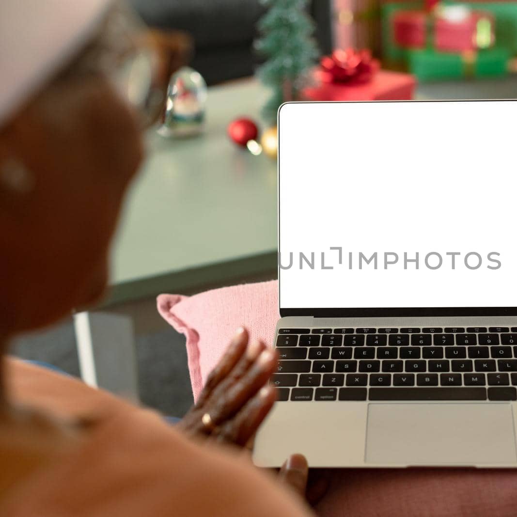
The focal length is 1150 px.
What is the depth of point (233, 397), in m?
0.890
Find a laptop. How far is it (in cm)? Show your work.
Position in the image: (440, 289)
Edges: (412, 103), (467, 466)
Size in the image = √((467 − 412)² + (466 − 103)²) = 367 px
Physical size ≈ 31.9 cm
Distance = focal length × physical size / size in the image = 1150 × 31.9 / 367 = 100.0 cm
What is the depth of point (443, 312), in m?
1.012
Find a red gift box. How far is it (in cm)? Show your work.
Position in the image: (366, 89)
Edges: (302, 92), (414, 85)
Size in the image = √((414 − 302)² + (92 − 85)²) = 112 px
Physical size ≈ 16.8 cm
Distance = focal length × physical size / size in the image = 1150 × 16.8 / 112 = 172.5 cm
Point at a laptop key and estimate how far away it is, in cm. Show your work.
Position in the image: (426, 394)
Edges: (369, 394), (485, 394)
Size in the image = 485 − 369 = 116 px
Physical size ≈ 9.6 cm
Distance = focal length × physical size / size in the image = 1150 × 9.6 / 116 = 95.2 cm
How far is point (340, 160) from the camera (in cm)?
101.0
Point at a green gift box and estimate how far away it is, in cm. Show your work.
Position in the image: (457, 64)
Edges: (409, 66), (508, 63)
Size in the image = √((508 − 409)² + (66 − 63)²) = 99 px
Physical size ≈ 23.9 cm
Distance = focal length × physical size / size in the image = 1150 × 23.9 / 99 = 277.6 cm
